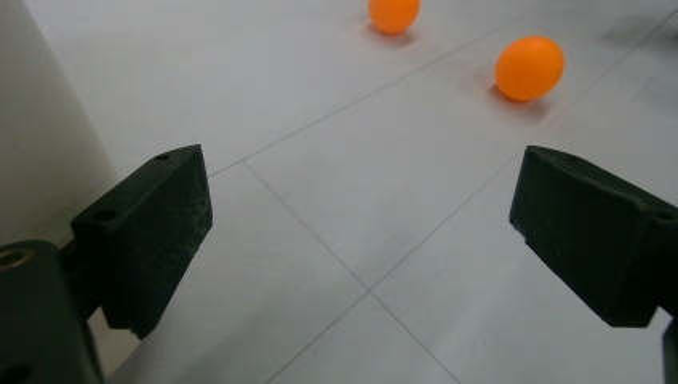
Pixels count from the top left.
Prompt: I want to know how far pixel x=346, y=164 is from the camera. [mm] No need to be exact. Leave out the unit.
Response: 185

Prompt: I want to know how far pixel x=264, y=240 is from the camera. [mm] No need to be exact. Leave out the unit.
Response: 150

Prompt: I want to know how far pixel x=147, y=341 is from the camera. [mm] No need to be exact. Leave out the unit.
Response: 121

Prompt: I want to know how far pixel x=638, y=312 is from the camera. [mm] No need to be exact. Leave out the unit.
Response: 66

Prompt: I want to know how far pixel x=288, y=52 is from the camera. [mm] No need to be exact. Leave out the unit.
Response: 248

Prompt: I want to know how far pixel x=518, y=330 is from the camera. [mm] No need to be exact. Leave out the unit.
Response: 137

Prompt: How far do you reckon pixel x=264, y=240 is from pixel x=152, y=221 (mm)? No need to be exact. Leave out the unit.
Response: 82

